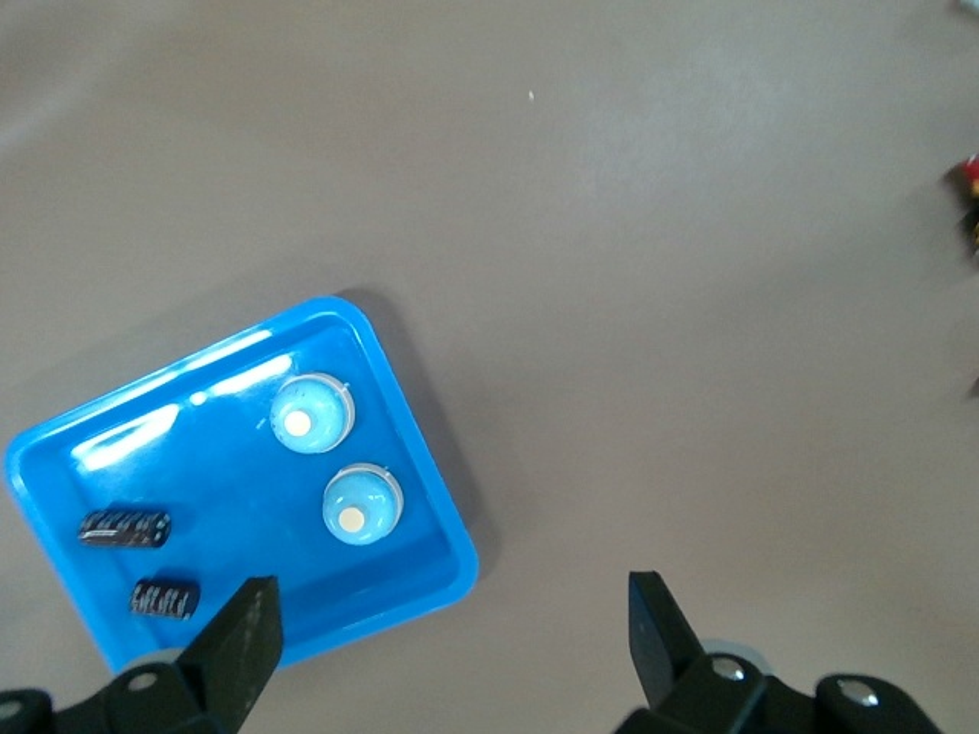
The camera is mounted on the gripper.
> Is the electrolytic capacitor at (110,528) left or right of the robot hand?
Left
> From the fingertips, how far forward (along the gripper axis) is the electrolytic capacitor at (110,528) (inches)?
12.0 in
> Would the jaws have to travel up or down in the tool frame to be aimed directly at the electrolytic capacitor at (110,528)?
Down
